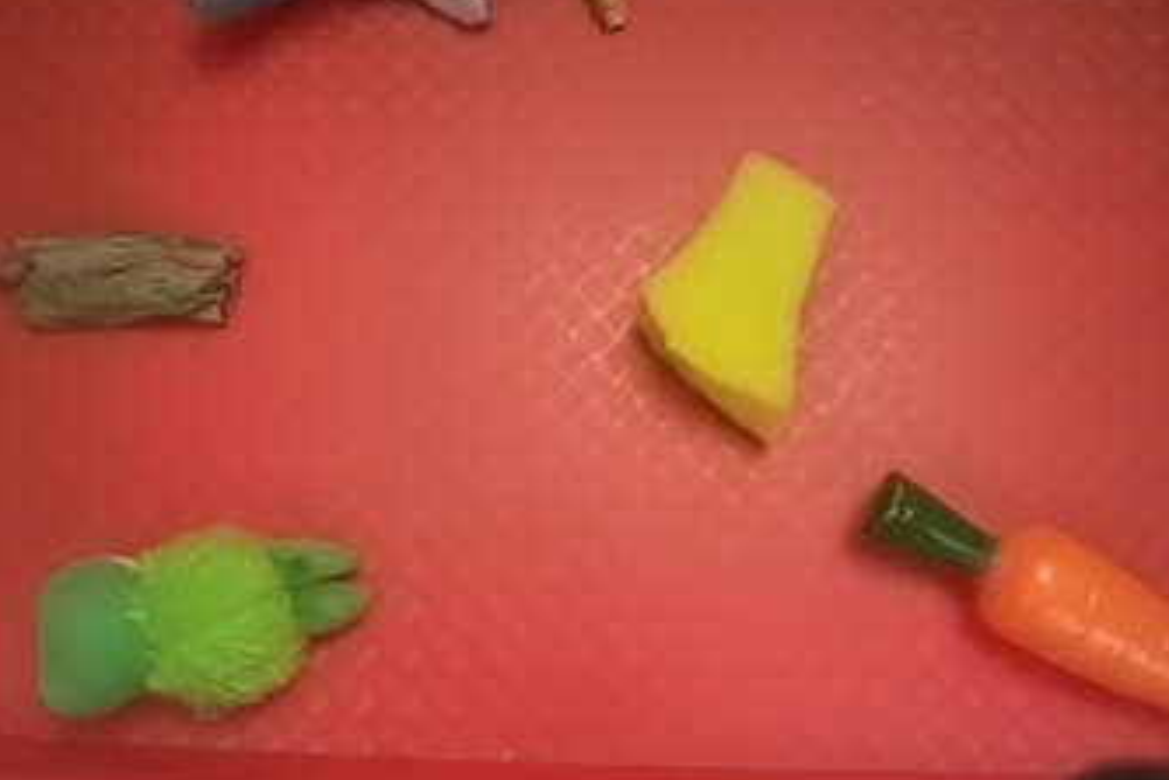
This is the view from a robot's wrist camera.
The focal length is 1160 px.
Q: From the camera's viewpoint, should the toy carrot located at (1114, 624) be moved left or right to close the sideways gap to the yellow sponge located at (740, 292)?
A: Left.
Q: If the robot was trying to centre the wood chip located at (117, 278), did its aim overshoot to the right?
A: Yes.
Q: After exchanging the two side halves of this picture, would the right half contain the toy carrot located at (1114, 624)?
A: No.
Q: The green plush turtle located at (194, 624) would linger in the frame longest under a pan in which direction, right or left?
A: Left.
